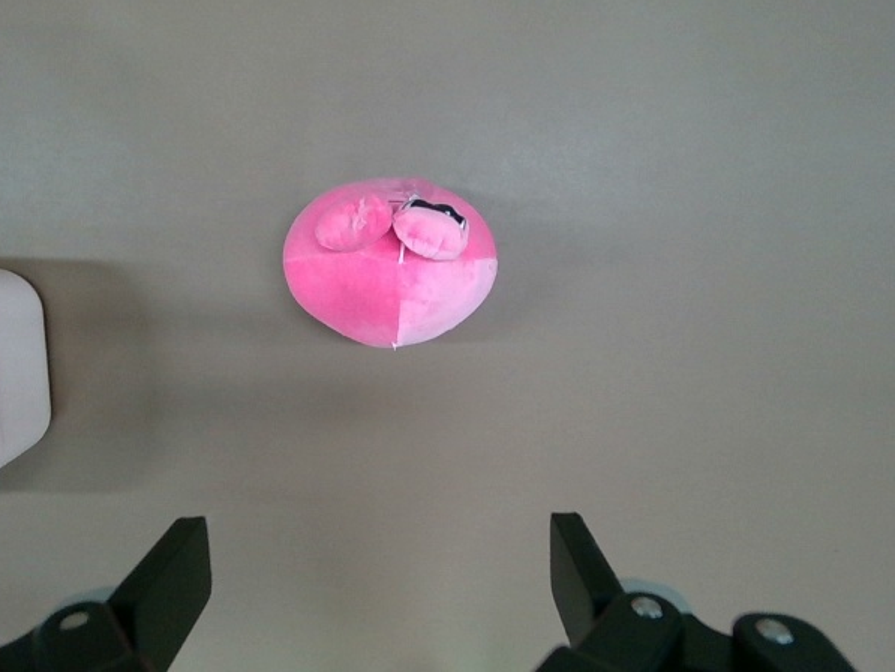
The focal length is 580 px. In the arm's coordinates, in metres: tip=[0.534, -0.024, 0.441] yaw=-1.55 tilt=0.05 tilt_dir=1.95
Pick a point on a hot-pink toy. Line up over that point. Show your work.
Hot-pink toy: at (390, 263)
Spot straight below the gripper: (420, 334)
Offset right in the image ≈ -0.021 m
Offset up in the image ≈ 0.060 m
Image right, in the arm's axes = (cos(yaw), sin(yaw)) = (cos(-1.55), sin(-1.55)) = (0.021, -1.000)
Image up, in the arm's axes = (-sin(yaw), cos(yaw)) = (1.000, 0.021)
Move = offset right × image right + offset up × image up = -0.021 × (0.021, -1.000) + 0.060 × (1.000, 0.021) = (0.060, 0.022) m
Target = tip + move = (0.534, -0.024) + (0.060, 0.022) = (0.594, -0.002) m
Distance to move = √(0.060² + 0.022²) = 0.064 m
Lined up to begin with (within 0.02 m)? 0.064 ≥ 0.02, so no
